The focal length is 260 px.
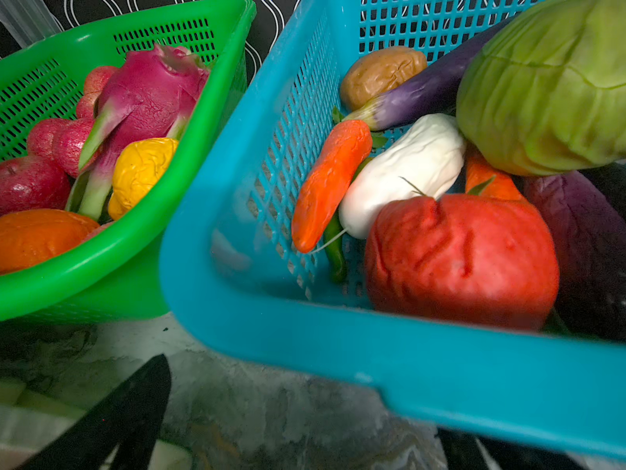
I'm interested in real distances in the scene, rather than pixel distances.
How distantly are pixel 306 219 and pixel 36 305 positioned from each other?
0.110 m

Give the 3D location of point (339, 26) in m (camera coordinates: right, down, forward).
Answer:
(0.026, -0.199, 0.259)

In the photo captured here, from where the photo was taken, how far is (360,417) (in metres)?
0.136

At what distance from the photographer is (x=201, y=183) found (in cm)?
9.3

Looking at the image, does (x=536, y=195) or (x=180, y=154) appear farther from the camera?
(x=536, y=195)

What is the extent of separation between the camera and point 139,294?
0.139 m

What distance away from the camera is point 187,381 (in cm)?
15.1

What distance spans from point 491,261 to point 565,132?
75 mm

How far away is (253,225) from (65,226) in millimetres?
129

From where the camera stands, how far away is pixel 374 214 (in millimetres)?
148

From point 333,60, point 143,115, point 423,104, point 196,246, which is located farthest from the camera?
point 333,60

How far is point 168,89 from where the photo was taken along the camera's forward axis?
19.4cm

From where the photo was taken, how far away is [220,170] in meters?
0.096

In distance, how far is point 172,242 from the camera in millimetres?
79

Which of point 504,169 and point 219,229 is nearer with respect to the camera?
point 219,229

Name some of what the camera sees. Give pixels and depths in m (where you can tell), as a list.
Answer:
- carrot (329, 183): 0.151 m
- red vegetable (457, 257): 0.100 m
- blue basket (335, 353)
- cabbage (567, 81): 0.113 m

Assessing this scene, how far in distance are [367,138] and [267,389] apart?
0.162 meters

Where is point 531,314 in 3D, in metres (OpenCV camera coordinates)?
(0.076, 0.025, 0.098)
